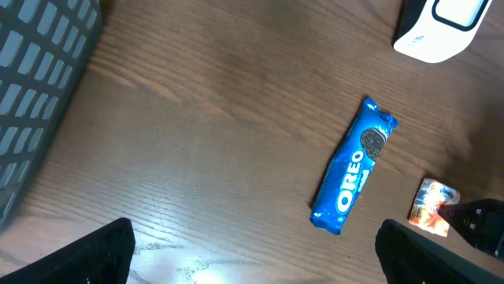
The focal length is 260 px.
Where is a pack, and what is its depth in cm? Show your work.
Location: (432, 207)
Edge pixels: (426, 230), (441, 183)
Span in pixels = sqrt((441 - 426)^2 + (230 - 183)^2) = 49 px
True span: about 7.5 cm
Distance = focal length * true span / span in pixels = 260 * 7.5 / 49 = 39.8 cm
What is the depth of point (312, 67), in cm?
37.8
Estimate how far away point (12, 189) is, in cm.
26.7
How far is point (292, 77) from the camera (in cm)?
37.2
